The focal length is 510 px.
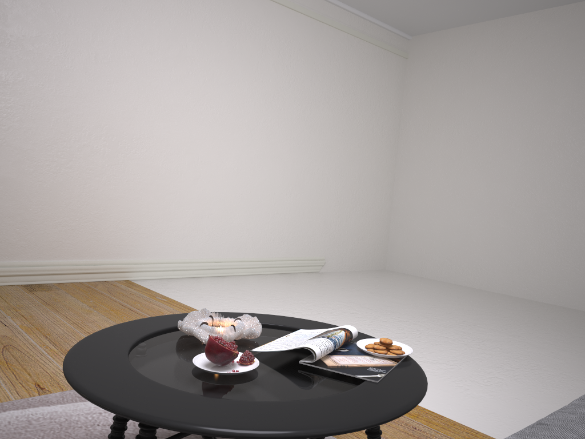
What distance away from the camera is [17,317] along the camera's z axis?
10.0 ft

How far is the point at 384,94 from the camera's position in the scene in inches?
264

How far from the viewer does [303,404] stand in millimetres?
1076

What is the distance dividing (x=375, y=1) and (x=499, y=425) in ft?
16.4

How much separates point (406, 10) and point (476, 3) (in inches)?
31.7

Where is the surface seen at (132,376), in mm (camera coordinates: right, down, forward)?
(-407, 353, 1142)

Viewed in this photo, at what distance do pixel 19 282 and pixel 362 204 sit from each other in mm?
4027

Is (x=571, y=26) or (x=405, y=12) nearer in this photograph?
(x=571, y=26)

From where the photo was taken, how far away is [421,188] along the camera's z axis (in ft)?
22.0

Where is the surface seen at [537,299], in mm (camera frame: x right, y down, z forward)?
(2463, 872, 5536)

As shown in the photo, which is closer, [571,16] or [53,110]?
[53,110]

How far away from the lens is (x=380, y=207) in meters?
6.87

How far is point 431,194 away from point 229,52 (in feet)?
10.3

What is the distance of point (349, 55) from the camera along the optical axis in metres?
6.18

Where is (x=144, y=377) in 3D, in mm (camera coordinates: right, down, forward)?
(-379, 355, 1142)

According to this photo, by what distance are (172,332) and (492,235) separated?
509 cm

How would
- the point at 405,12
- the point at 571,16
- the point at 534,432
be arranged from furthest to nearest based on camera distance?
the point at 405,12 → the point at 571,16 → the point at 534,432

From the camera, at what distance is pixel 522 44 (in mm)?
5773

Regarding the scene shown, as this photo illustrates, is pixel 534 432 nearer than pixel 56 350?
Yes

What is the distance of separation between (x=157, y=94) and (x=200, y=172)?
0.82 m

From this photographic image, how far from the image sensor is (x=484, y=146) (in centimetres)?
607

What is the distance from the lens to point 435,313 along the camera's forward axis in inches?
172

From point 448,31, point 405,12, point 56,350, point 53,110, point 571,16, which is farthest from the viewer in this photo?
point 448,31
